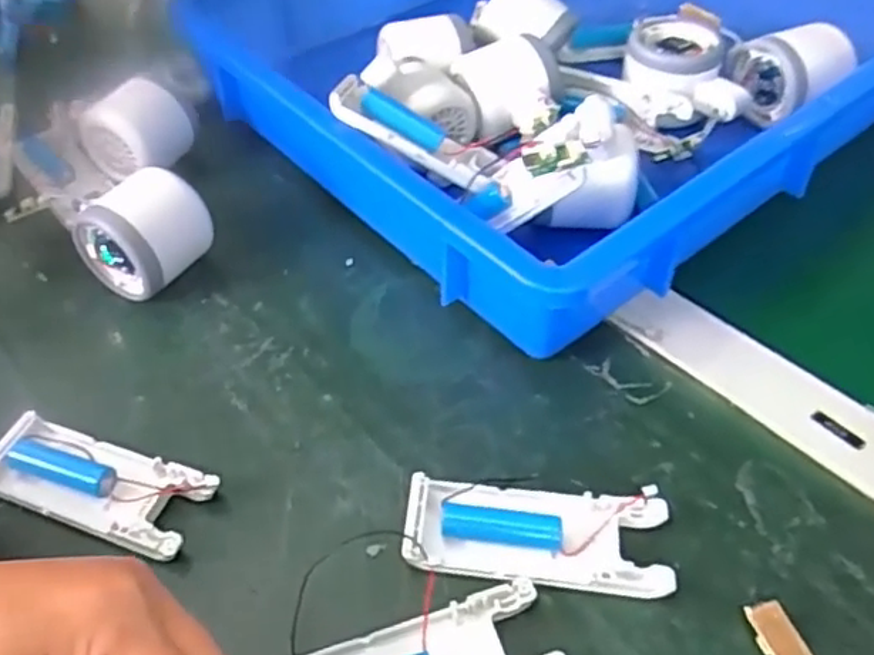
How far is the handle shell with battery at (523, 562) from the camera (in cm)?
32.9
